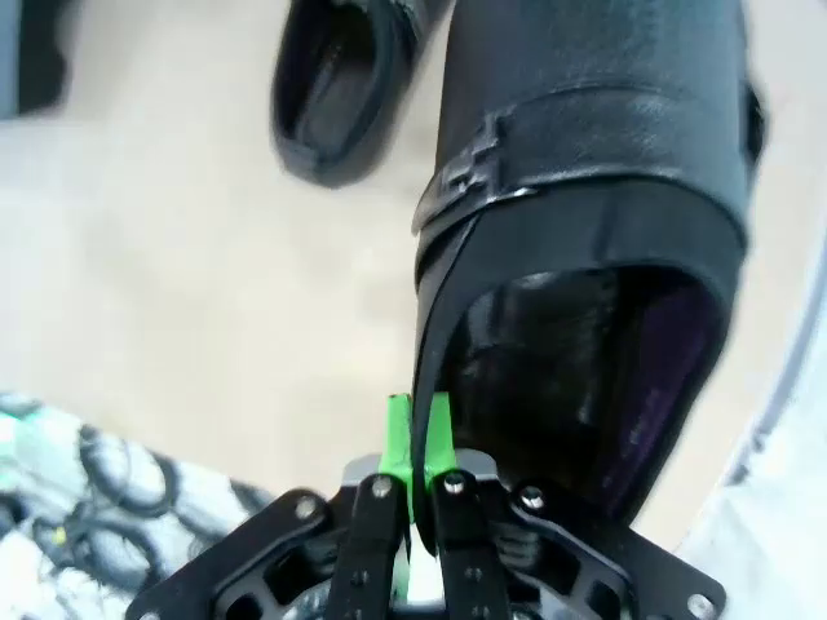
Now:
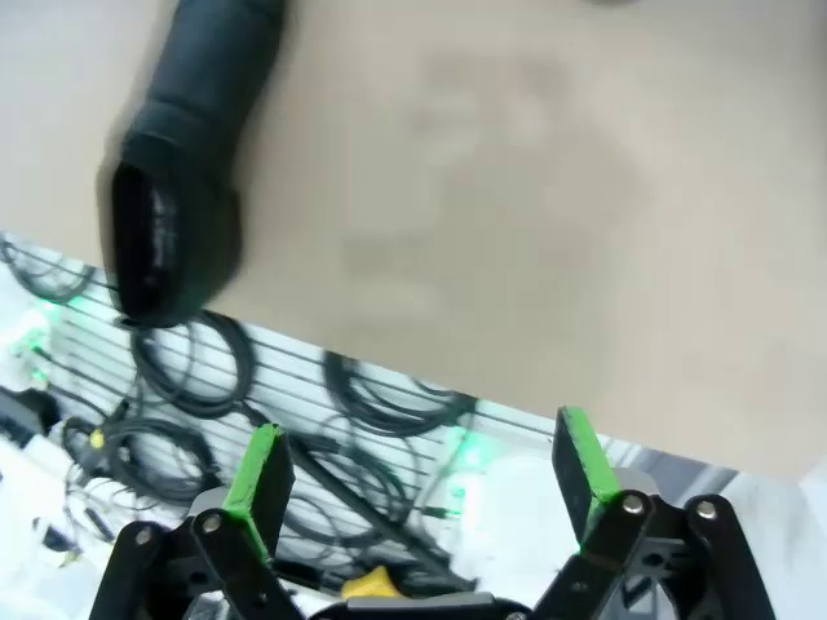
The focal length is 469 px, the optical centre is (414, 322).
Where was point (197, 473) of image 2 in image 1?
[146, 565]
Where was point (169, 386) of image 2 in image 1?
[114, 492]
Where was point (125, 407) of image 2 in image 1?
[82, 507]
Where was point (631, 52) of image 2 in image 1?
[391, 226]
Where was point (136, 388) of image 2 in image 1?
[89, 491]
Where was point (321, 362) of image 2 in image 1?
hidden
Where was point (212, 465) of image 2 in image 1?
[157, 557]
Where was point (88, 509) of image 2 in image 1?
[58, 596]
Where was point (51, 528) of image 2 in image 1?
[26, 615]
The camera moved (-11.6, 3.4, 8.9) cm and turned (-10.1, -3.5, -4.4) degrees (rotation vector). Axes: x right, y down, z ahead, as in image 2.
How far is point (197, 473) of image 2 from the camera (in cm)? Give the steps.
In image 1: (146, 565)
Lens distortion: too large to triangulate
Depth ≈ 64.6 cm
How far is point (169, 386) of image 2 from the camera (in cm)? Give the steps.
In image 1: (114, 492)
Lens distortion: too large to triangulate
Depth ≈ 56.7 cm
